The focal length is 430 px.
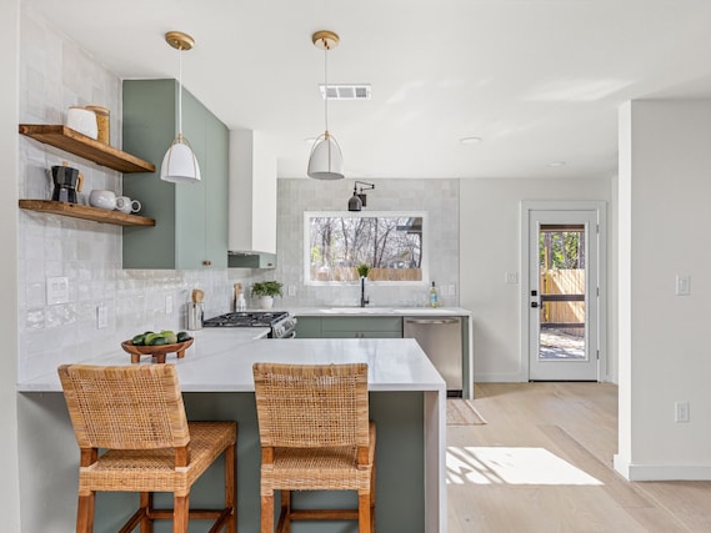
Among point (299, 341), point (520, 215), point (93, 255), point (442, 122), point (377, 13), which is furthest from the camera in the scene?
point (520, 215)

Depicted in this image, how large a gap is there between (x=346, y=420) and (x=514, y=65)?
6.10 ft

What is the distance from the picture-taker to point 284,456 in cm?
158

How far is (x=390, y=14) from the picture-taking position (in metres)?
1.70

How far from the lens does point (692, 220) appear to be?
8.61 feet

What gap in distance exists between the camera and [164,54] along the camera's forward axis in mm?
2035

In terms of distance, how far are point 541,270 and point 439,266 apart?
1.17 m

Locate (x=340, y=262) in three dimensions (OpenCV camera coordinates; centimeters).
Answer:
(-17, -4, 498)

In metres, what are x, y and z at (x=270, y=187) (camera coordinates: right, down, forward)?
(-0.72, -0.67, 3.70)

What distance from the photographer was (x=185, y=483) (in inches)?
57.4

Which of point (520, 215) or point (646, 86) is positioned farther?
point (520, 215)

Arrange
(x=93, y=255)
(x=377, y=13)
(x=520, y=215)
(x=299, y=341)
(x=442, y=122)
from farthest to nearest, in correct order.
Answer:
(x=520, y=215), (x=442, y=122), (x=299, y=341), (x=93, y=255), (x=377, y=13)

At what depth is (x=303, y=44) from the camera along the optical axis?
6.38 ft

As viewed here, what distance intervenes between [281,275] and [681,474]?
385 cm

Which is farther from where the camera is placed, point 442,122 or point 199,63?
point 442,122

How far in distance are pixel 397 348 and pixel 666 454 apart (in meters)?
1.89

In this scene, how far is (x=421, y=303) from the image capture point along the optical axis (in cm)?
488

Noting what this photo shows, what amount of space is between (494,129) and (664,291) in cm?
155

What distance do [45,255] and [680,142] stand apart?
346 centimetres

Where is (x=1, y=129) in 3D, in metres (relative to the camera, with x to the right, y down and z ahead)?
(-1.32, -0.52, 1.64)

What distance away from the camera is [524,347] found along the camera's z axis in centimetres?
485

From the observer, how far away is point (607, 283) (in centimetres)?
480

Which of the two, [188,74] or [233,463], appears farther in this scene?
[188,74]
